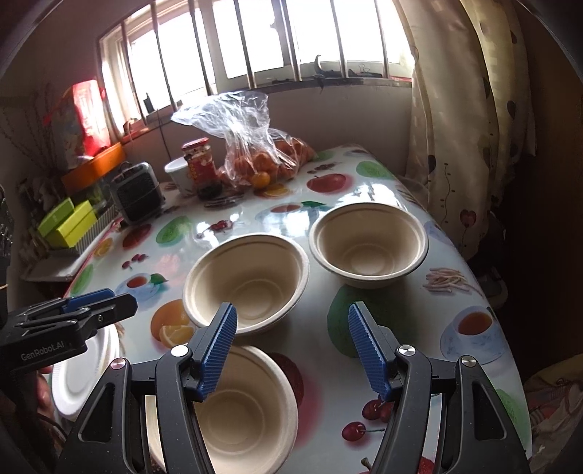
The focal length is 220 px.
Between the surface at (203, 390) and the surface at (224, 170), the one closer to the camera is the surface at (203, 390).
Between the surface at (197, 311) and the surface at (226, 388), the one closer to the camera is the surface at (226, 388).
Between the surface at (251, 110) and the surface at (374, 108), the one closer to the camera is the surface at (251, 110).
